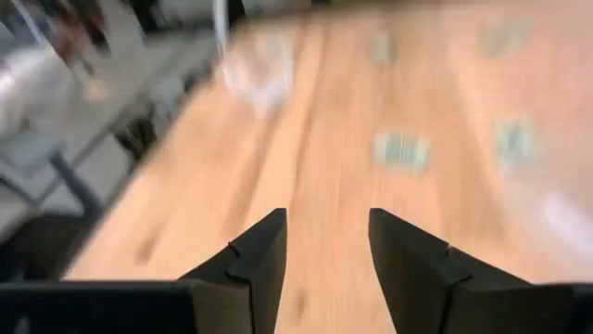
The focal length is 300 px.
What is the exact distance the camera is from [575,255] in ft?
0.700

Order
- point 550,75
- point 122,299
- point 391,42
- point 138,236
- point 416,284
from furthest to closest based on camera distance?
point 391,42
point 550,75
point 138,236
point 416,284
point 122,299

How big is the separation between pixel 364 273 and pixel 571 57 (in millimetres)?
384

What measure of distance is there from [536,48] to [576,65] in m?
0.056

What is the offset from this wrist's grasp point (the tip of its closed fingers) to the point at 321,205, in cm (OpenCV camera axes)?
(1.2, 1.8, 18.9)

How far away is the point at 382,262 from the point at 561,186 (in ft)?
0.848

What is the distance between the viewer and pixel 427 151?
0.315 metres

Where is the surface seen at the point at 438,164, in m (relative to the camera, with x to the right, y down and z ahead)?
(0.140, -0.004, 0.301)

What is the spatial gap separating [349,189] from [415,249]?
0.762 feet

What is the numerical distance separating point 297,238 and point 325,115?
0.183 metres

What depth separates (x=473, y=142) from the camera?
31.0 cm

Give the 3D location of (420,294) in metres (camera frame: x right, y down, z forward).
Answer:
(0.029, 0.030, 0.070)

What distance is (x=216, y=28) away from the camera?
70.5 centimetres

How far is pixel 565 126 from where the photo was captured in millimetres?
298

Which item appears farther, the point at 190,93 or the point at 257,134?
the point at 190,93

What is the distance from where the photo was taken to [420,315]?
0.232 feet

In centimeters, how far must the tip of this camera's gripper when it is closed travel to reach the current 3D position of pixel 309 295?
15.5

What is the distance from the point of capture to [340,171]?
1.063 ft

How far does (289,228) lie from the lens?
288mm

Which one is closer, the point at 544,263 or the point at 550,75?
the point at 544,263

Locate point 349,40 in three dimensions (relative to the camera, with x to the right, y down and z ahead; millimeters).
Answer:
(90, -228, 532)

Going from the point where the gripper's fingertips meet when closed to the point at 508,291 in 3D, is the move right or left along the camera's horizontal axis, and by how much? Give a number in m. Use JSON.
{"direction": "right", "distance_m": 0.021}

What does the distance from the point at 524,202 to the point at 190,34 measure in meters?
0.757

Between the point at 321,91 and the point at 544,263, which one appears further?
the point at 321,91

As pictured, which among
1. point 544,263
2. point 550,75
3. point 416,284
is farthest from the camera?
point 550,75

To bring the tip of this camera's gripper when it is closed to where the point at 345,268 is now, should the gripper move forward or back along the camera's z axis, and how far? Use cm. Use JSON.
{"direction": "forward", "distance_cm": 14.0}

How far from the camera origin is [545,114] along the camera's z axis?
1.034 feet
